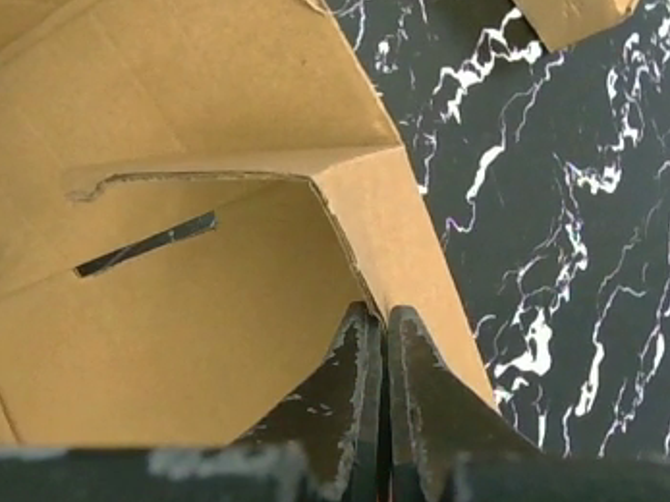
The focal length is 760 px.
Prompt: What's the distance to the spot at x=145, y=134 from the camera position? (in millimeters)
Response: about 193 millimeters

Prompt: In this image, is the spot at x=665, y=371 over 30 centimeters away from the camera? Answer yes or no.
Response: yes

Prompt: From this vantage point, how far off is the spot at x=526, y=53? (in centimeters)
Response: about 48.3 centimeters

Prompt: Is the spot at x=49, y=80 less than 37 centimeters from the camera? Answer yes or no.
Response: yes

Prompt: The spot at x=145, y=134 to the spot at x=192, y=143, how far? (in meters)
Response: about 0.013 meters

